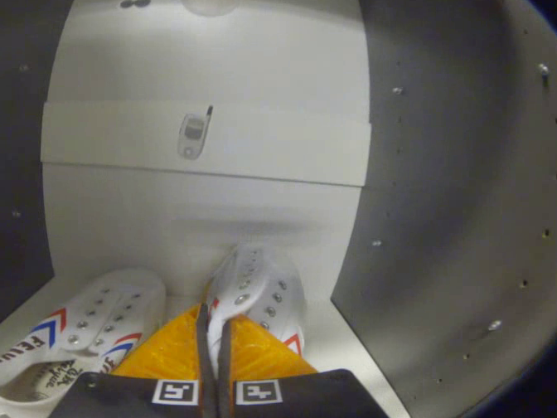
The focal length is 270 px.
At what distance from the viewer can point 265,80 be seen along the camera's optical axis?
223 millimetres

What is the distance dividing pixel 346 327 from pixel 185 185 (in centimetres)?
22.6

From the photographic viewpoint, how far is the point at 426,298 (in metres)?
0.156

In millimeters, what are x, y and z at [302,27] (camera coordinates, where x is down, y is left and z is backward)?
(-205, -38, -216)

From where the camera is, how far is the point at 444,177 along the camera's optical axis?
0.153 metres

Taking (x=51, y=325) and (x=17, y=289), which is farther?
(x=17, y=289)

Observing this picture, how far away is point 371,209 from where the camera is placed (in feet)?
0.815

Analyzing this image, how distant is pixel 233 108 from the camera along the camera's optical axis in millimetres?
222

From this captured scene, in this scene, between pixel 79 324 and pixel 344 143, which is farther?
pixel 344 143

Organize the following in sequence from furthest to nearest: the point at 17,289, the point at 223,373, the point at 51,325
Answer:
the point at 17,289, the point at 51,325, the point at 223,373

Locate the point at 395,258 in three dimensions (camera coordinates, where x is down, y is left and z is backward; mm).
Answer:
(45, -96, -203)

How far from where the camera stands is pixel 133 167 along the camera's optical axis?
0.707 feet

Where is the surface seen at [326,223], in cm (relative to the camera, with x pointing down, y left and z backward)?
(1.7, -4.8, -27.1)

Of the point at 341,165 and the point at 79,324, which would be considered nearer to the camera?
the point at 79,324

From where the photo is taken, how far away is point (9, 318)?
0.132 metres

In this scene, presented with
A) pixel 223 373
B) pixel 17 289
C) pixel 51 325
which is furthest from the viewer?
pixel 17 289

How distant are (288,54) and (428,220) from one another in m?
0.204

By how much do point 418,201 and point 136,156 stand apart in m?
0.236

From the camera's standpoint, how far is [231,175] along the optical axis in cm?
23.7

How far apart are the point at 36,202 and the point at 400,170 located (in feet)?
1.102

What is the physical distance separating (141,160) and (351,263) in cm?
23.6

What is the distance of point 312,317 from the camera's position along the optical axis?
26.5 cm

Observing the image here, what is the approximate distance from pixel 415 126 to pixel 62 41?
34.0 cm
